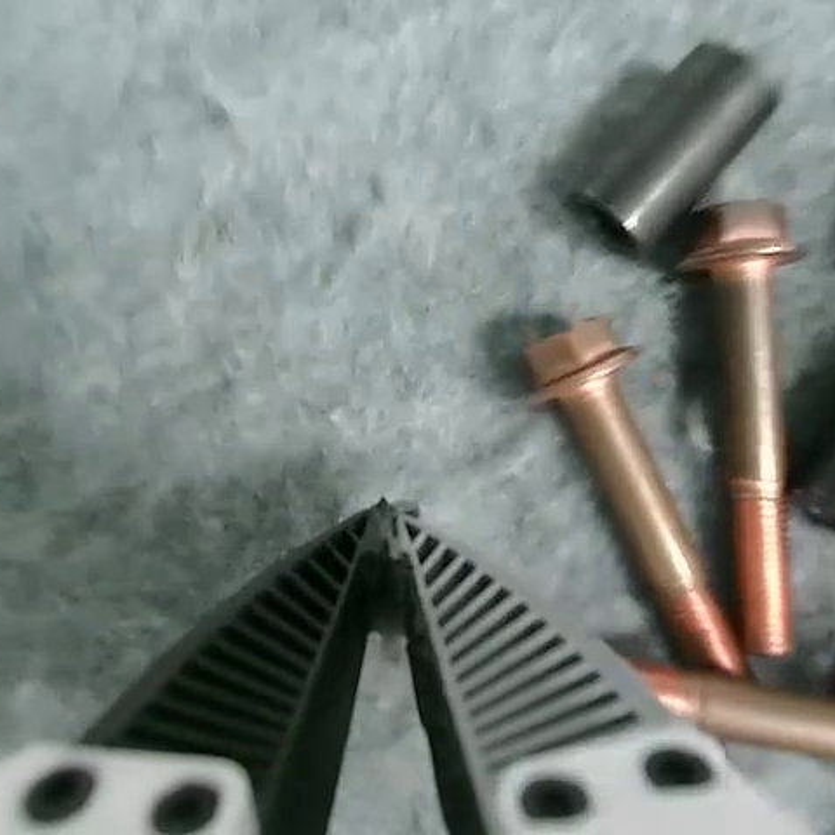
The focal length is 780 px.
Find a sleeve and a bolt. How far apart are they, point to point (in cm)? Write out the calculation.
Sleeve: pixel (679, 141), depth ~ 12.6 cm
Bolt: pixel (628, 496), depth ~ 12.8 cm
Offset across the image ~ 5.7 cm
Depth offset = 12.8 - 12.6 = 0.2 cm
Distance = sqrt(offset across the image**2 + depth offset**2) = sqrt(5.7**2 + 0.2**2) = 5.7 cm
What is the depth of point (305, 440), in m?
0.141
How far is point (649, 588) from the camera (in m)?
0.133
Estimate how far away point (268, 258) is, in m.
0.145
